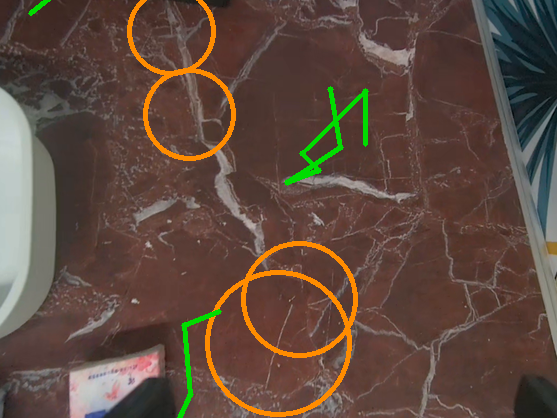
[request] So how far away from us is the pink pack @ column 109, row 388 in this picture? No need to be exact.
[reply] 27 centimetres.
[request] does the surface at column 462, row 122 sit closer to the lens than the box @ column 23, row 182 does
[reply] No.
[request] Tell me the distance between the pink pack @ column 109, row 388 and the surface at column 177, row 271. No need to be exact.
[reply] 8 centimetres.
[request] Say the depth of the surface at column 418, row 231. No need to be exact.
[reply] 34 centimetres.
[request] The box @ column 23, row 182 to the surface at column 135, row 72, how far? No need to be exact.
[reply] 14 centimetres.
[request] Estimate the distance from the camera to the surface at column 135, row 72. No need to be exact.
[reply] 34 centimetres.
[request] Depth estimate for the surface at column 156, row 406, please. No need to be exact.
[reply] 10 centimetres.
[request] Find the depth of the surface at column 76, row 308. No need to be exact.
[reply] 30 centimetres.
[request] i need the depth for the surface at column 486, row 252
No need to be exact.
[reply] 34 centimetres.
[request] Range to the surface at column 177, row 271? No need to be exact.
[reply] 31 centimetres.
